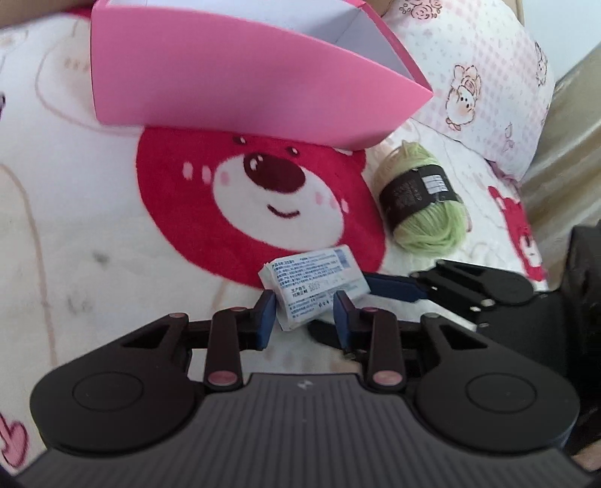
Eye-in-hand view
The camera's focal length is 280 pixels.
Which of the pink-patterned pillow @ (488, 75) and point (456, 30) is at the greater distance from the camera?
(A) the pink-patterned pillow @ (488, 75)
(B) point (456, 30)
(A) the pink-patterned pillow @ (488, 75)
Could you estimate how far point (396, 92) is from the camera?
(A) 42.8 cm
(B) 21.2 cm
(B) 21.2 cm
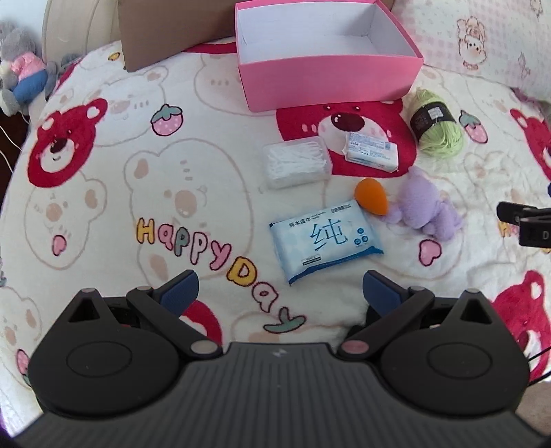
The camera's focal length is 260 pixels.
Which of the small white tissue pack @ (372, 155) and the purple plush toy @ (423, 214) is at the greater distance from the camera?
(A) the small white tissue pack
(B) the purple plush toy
(A) the small white tissue pack
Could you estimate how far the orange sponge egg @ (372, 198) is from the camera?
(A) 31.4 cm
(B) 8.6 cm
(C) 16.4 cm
(A) 31.4 cm
